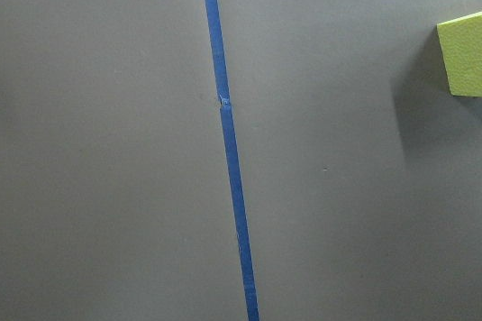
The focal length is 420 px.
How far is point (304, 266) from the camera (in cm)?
36.4
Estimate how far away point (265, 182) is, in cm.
35.6
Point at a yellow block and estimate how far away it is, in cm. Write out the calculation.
Pixel: (460, 33)
Endpoints: (459, 18), (459, 95)
Apparent size = 95 - 18 = 77 px
Real size ≈ 6.1 cm
Distance = focal length * real size / apparent size = 420 * 6.1 / 77 = 33.3 cm
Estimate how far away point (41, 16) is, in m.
0.342
